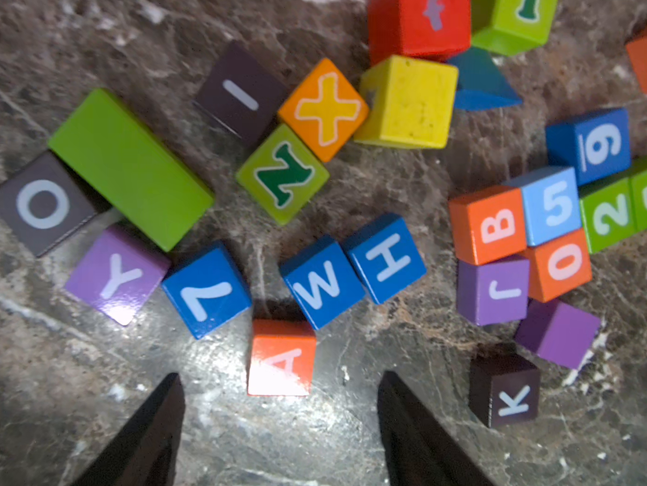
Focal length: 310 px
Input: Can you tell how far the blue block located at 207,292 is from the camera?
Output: Approx. 0.135 m.
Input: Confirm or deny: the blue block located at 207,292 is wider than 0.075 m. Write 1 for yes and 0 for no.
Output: 0
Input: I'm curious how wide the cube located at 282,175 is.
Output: Approx. 0.029 m.
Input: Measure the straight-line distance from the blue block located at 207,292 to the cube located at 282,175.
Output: Approx. 0.057 m.
